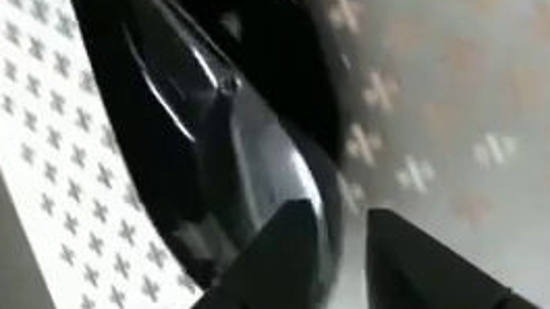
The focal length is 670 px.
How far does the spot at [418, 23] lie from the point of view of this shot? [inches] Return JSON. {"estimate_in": 4.5}
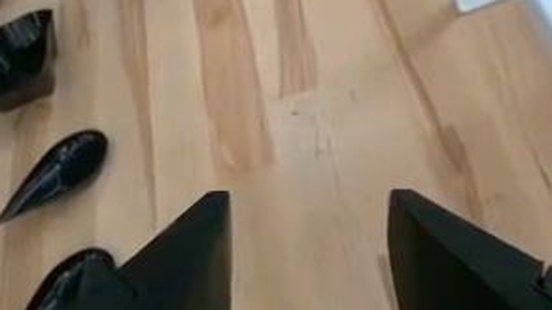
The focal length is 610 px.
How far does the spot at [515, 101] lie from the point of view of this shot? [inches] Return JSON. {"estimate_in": 14.1}
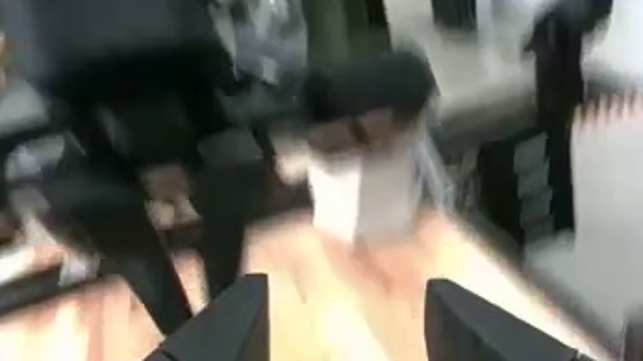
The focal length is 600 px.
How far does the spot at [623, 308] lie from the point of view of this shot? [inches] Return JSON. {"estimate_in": 64.5}
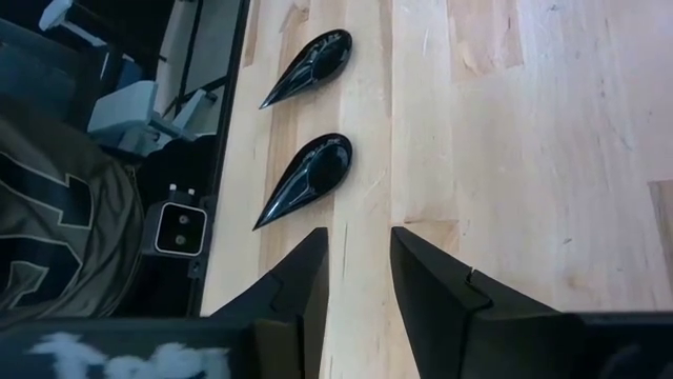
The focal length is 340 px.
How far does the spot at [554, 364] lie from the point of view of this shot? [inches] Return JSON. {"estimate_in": 1.7}
